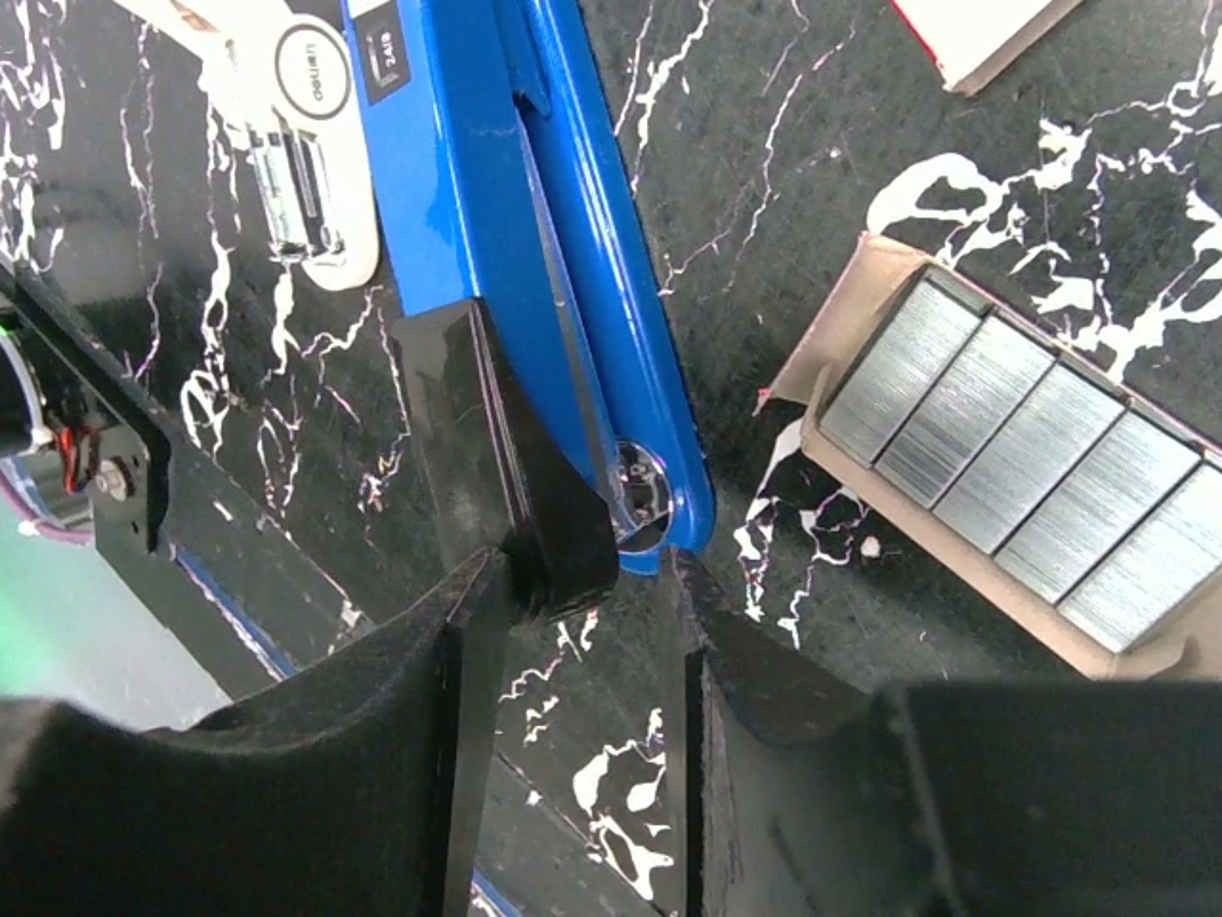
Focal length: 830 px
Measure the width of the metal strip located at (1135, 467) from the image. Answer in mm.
12 millimeters
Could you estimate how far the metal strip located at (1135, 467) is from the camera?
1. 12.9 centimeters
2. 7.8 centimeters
1. 12.9 centimeters
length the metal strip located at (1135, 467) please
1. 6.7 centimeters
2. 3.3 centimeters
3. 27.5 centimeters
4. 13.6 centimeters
2. 3.3 centimeters
